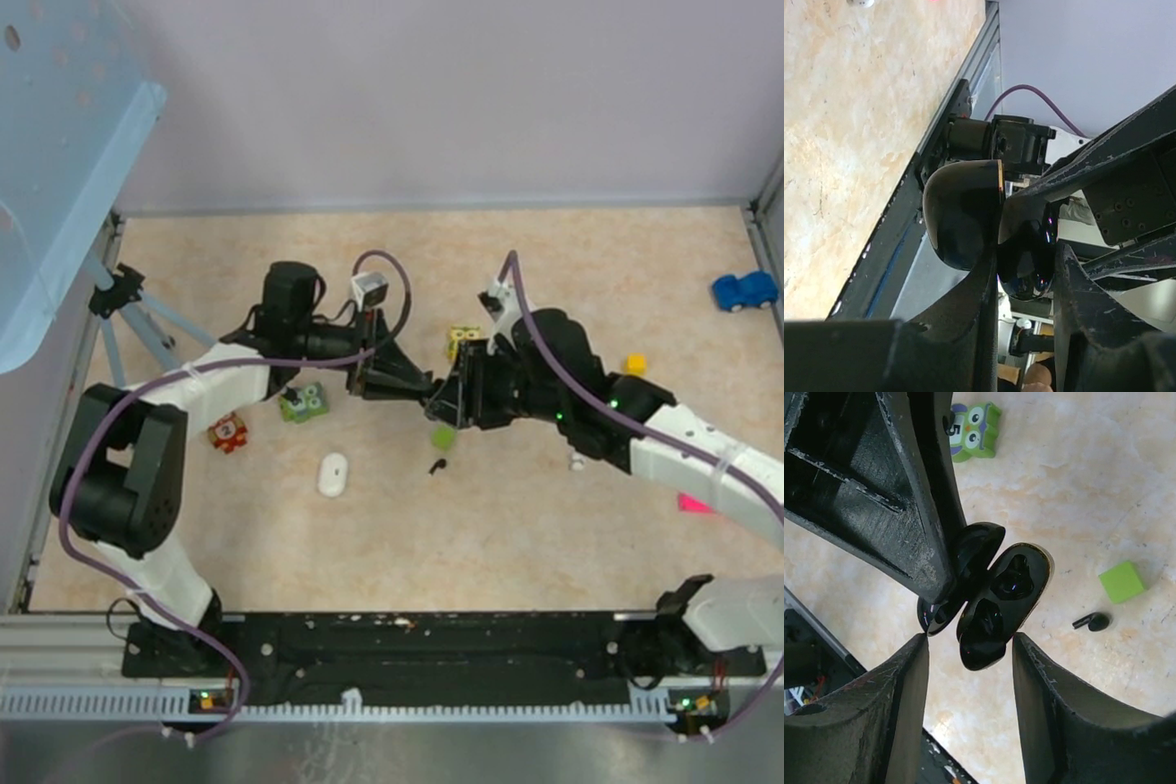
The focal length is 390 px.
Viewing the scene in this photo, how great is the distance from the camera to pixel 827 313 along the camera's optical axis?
1.226 ft

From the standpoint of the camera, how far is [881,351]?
36 mm

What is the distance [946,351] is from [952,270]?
708 millimetres

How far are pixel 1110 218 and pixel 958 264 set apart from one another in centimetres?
10.9

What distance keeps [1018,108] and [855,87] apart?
58.7 cm

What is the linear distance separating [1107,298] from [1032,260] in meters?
0.037

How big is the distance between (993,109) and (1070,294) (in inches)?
29.24

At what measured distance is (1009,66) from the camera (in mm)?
825

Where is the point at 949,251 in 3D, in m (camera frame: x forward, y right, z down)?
(0.146, -0.011, 0.020)

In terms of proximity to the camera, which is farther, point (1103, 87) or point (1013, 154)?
point (1103, 87)

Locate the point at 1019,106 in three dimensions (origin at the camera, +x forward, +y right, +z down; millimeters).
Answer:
(889, 94, -204)

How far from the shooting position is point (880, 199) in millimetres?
434

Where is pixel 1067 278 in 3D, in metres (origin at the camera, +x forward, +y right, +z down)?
(0.107, 0.025, 0.023)

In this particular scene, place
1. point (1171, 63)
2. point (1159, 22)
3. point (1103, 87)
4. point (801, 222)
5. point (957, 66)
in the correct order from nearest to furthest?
point (801, 222)
point (957, 66)
point (1159, 22)
point (1171, 63)
point (1103, 87)

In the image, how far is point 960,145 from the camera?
1.811 ft

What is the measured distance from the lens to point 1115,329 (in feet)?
0.232

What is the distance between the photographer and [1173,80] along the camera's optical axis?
72.3 centimetres

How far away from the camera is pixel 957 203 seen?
0.455ft

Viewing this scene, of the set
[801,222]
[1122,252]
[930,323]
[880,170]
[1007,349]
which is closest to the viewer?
[930,323]

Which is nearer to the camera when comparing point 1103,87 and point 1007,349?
point 1103,87

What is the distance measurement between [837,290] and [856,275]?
0.027 metres

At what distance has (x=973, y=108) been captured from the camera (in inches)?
27.14
